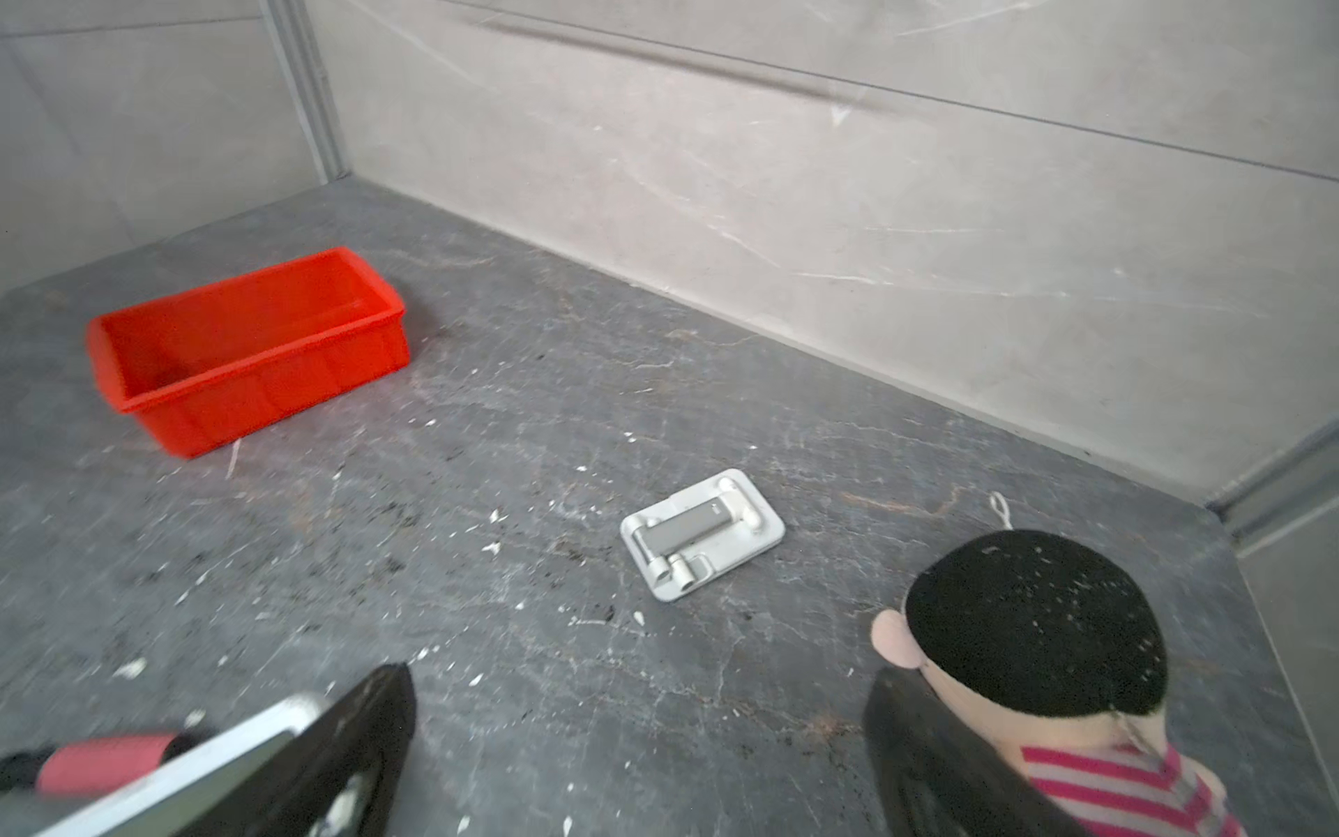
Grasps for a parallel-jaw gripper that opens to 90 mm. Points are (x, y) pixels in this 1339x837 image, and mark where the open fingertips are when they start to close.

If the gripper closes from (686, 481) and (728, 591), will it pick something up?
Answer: Yes

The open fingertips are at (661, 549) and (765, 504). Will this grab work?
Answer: No

